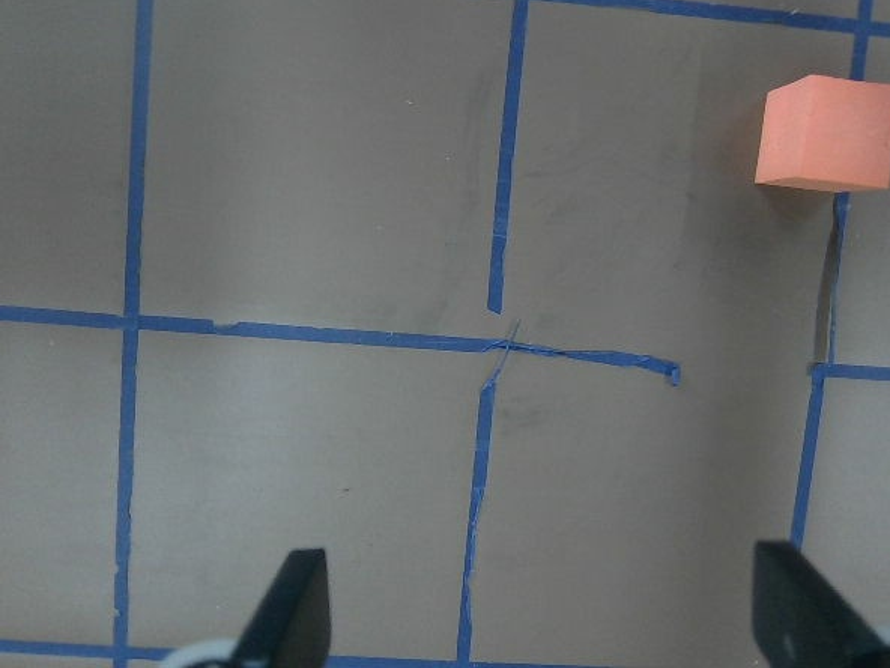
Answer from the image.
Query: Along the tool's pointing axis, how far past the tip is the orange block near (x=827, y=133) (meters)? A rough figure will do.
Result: Roughly 0.28 m.
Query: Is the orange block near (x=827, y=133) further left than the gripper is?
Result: Nope.
